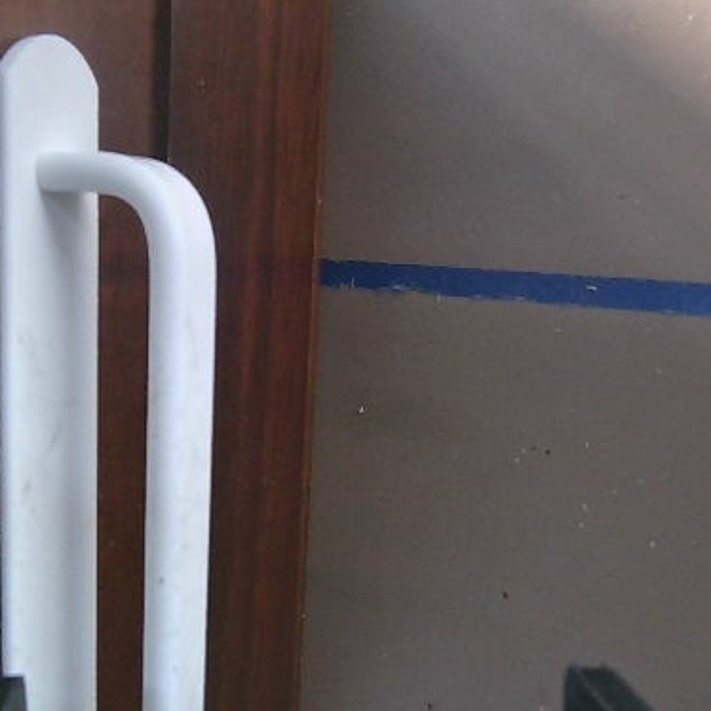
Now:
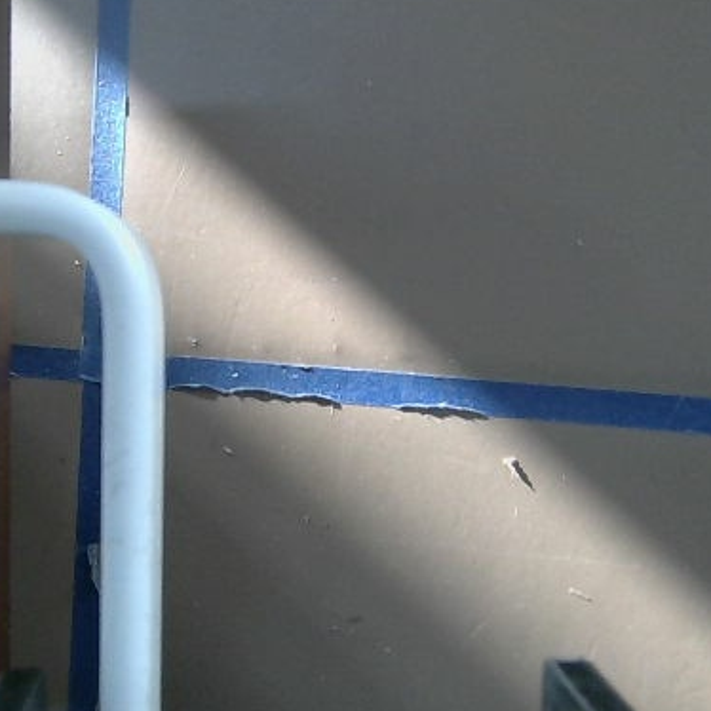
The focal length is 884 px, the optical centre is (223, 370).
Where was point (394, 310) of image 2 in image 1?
out of view
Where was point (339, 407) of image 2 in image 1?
out of view
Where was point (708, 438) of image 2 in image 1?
out of view
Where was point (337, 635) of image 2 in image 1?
out of view
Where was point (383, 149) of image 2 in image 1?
out of view
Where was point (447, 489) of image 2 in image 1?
out of view
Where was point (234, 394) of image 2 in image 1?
out of view
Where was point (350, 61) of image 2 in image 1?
out of view
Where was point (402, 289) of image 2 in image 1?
out of view
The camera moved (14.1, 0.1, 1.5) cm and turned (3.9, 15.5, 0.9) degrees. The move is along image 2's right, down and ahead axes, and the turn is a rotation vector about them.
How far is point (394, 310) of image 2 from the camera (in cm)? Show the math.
Same point in image 1: out of view, so can't triangulate
Depth by eye: about 24.9 cm
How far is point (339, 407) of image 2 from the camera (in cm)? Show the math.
Same point in image 1: out of view, so can't triangulate
Depth by eye: about 25.4 cm
